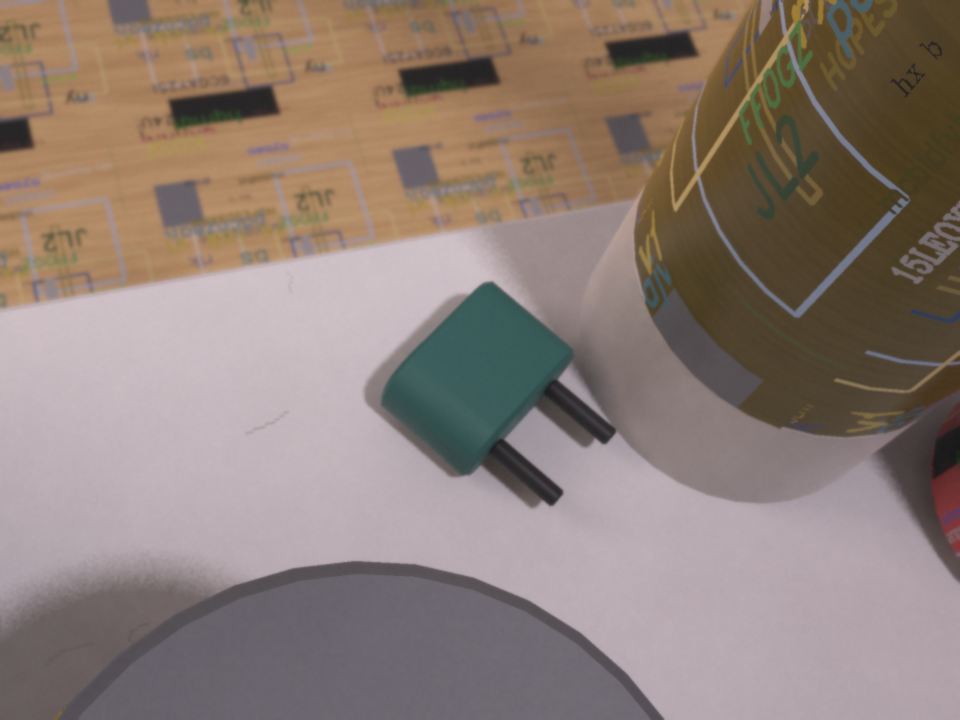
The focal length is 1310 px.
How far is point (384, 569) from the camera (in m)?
0.14
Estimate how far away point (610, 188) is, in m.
1.12
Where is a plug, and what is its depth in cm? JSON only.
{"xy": [486, 386], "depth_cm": 26.9}
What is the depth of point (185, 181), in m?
1.04
